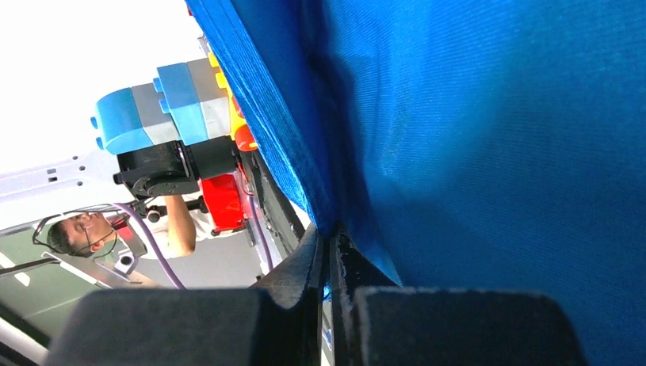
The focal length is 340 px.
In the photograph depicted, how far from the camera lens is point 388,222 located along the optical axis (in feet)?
0.40

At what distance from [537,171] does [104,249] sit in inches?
40.65

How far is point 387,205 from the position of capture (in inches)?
4.72

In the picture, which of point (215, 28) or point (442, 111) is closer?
point (442, 111)

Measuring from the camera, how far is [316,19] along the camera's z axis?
0.12 metres

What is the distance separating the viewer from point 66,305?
2971 mm

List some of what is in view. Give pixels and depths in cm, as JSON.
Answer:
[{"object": "blue-and-orange toy car", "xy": [169, 114], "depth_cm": 23.1}]

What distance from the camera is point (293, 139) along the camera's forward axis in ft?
0.37

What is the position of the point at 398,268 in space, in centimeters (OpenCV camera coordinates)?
(2.8, 3.2, 12.8)

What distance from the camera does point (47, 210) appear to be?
395 millimetres

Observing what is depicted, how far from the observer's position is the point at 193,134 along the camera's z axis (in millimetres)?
255

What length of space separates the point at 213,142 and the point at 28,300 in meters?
3.49

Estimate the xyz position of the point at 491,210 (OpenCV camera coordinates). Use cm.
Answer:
(4.0, 0.6, 8.0)

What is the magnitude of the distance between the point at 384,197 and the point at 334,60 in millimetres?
52

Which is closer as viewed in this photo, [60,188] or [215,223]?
[60,188]

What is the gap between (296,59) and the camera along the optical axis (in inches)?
4.59

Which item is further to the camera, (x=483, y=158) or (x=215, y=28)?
(x=215, y=28)

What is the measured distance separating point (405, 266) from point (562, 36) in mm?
88
